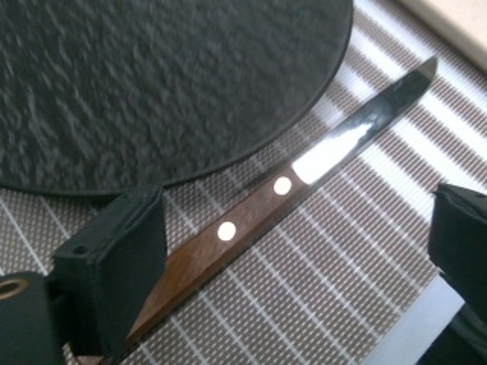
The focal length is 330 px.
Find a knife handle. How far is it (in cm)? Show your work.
Pixel: (201, 256)
Endpoints: (195, 237), (220, 268)
Size in the image = √((220 - 195)² + (268 - 237)²) = 40 px
Real size ≈ 1.5 cm
Depth = focal length × real size / size in the image = 330 × 1.5 / 40 = 12.4 cm
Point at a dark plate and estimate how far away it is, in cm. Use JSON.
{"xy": [113, 95], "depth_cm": 13.9}
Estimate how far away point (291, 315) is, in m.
0.122
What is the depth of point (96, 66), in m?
0.146
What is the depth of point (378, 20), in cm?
18.2
